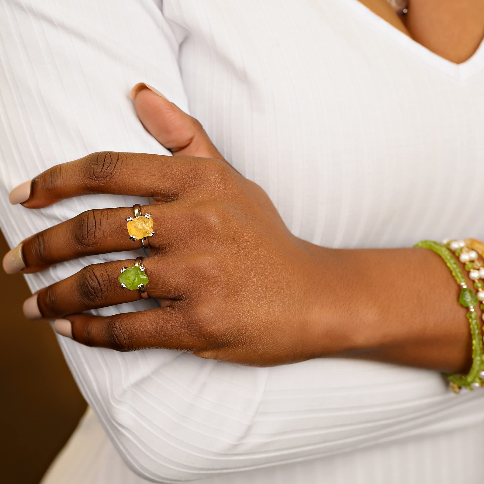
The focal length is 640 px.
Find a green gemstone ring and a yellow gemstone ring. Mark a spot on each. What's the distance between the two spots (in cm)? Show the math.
Green gemstone ring: at (135, 278), depth ≈ 27.0 cm
Yellow gemstone ring: at (140, 226), depth ≈ 27.1 cm
Gap in the image plane ≈ 2.2 cm
Depth gap = 27.1 - 27.0 = 0.1 cm
Total distance = √(gap in the image plane² + depth gap²) = √(2.2² + 0.1²) = 2.2 cm
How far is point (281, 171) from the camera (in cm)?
32.0
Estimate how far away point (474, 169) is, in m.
0.343
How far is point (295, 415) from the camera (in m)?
0.318
